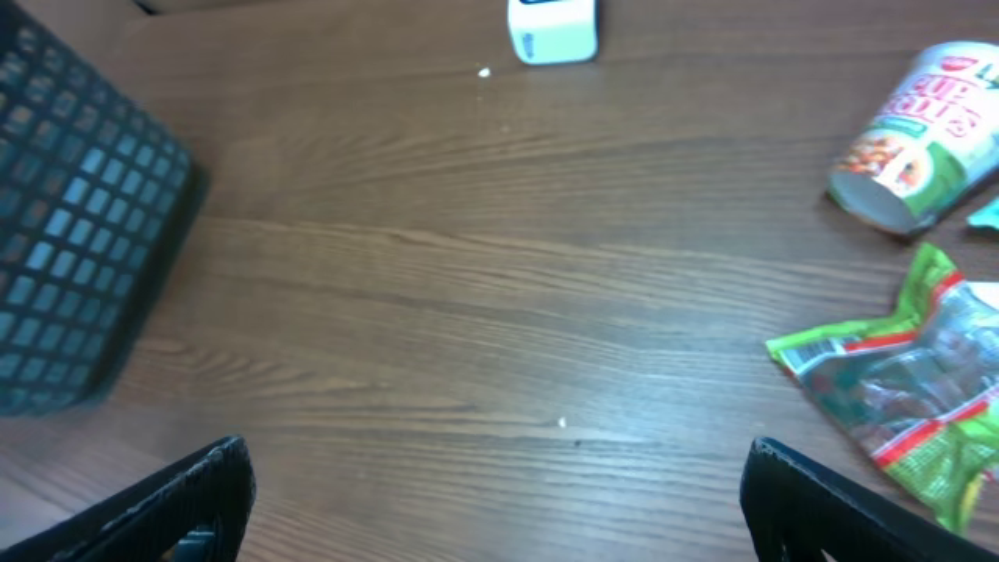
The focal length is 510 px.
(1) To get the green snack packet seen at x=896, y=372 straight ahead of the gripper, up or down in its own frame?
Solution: down
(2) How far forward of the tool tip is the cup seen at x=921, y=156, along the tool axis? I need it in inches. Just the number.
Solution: 10.6
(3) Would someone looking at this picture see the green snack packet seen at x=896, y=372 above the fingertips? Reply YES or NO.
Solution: YES
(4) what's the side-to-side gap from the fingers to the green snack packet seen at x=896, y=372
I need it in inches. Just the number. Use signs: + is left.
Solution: -10.3
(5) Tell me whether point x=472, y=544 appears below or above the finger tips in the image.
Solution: below
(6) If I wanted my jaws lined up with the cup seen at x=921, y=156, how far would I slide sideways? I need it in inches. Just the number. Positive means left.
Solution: -11.2
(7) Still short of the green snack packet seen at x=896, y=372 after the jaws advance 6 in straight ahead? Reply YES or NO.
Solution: YES
